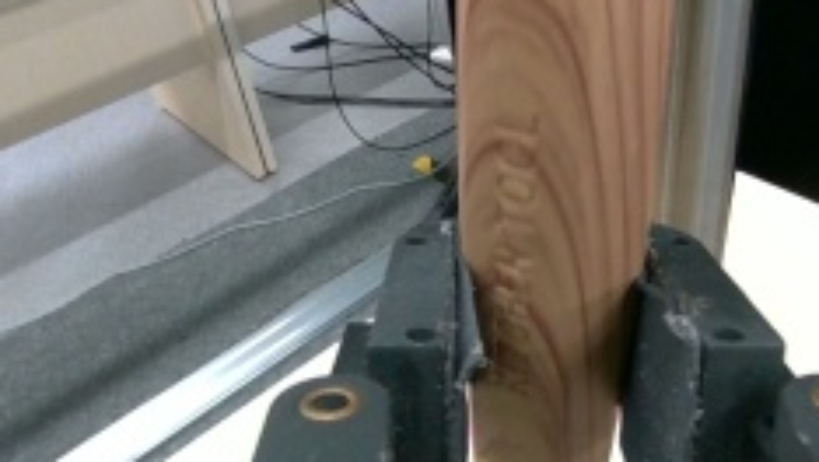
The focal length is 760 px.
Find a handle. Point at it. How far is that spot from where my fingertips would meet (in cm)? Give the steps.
Where the fingertips would meet: pixel (544, 278), depth ≈ 11.4 cm
Handle: pixel (561, 159), depth ≈ 9.0 cm
Ahead = object depth - fingertip depth = 9.0 - 11.4 = -2.4 cm
Right of the fingertips ≈ 0.0 cm
Down from the fingertips ≈ -1.6 cm
Total distance = √(ahead² + right² + down²) = √((-2.4)² + 0.0² + (-1.6)²) = 2.9 cm
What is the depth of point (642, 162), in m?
0.093
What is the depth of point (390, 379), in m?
0.080
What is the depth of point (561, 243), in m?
0.093
